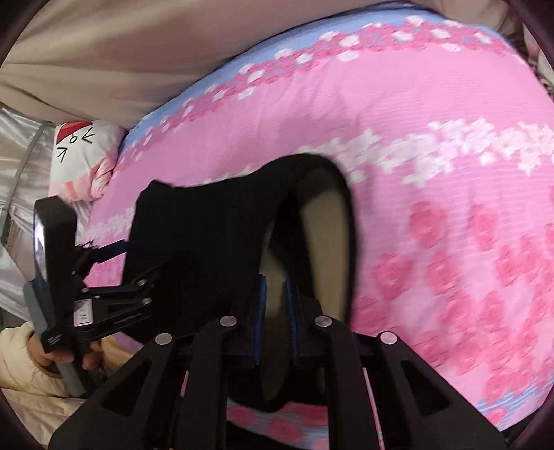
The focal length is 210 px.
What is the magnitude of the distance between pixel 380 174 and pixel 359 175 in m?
0.020

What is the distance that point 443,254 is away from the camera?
12.5 centimetres

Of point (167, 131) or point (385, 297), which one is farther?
point (167, 131)

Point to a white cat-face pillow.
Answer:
(83,152)

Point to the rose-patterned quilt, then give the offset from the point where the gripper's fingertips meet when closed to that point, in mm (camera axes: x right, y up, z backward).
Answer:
[450, 173], offset (154, 83, -7)

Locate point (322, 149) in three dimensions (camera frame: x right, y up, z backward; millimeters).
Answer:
(53, 86, -222)

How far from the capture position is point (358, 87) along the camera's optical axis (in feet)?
0.721

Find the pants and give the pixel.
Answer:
(208,225)

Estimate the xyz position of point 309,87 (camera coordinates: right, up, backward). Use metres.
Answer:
(0.053, 0.214, -0.275)

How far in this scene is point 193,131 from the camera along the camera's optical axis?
0.394 metres

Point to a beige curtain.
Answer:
[139,52]

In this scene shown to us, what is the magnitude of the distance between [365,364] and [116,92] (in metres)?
0.800

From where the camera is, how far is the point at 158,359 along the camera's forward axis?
53 millimetres

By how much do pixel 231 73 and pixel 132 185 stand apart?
1.261ft

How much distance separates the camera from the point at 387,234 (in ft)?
0.506

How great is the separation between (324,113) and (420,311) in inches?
9.74

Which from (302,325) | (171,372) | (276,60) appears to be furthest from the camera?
(276,60)

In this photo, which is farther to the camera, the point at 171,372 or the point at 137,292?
the point at 137,292

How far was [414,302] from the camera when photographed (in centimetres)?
12.8

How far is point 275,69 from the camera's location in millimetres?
334

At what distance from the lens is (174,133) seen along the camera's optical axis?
44.3 cm
